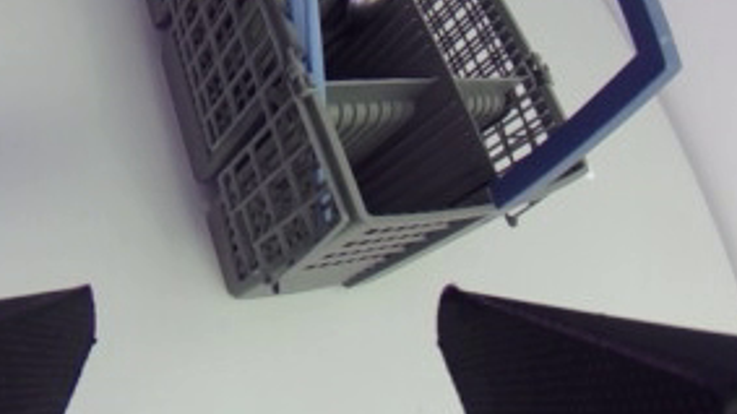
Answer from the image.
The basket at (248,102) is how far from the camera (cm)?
About 23.5 cm from the camera.
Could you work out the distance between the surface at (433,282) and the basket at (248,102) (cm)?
Roughly 17.6 cm in a straight line.
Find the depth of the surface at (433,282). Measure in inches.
About 14.1 in.
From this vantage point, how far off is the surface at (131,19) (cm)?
30.8 cm.
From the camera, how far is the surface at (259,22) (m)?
Approximately 0.221 m.
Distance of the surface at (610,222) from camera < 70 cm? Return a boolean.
True
